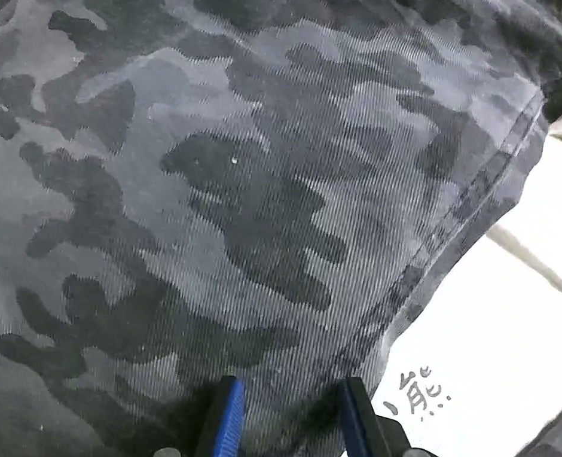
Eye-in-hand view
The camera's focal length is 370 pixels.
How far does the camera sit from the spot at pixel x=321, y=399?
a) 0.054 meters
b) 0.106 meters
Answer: b
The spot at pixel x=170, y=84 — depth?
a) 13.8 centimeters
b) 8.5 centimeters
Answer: a
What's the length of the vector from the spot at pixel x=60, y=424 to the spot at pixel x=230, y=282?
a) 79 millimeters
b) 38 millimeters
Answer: a
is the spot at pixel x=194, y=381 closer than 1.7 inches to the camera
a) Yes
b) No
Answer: b
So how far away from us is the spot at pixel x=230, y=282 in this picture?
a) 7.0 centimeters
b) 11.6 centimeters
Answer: b
